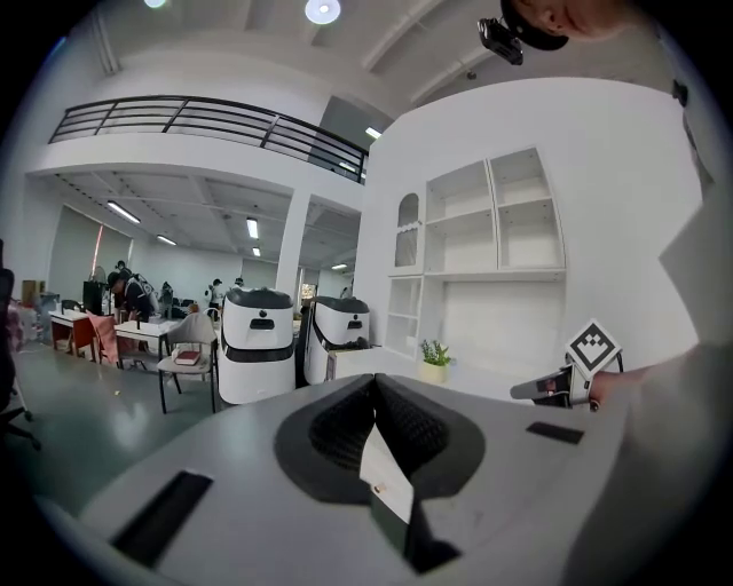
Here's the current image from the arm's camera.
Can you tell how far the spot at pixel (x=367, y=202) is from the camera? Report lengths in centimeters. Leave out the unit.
225.5

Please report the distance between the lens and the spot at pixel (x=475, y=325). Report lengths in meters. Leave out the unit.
0.965

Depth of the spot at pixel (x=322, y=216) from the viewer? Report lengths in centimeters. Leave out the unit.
284.6

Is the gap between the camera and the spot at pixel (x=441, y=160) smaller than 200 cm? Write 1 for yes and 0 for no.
1

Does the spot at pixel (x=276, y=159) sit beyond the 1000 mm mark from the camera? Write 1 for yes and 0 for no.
1

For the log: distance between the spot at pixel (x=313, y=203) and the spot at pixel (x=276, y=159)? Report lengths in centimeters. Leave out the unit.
81.6

